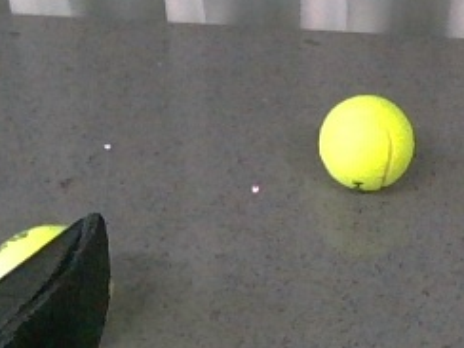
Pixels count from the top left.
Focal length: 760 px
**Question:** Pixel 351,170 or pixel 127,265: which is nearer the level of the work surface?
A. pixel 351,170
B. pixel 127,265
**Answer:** B

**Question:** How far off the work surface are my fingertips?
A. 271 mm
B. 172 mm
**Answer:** A

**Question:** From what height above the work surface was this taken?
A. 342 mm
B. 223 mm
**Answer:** A

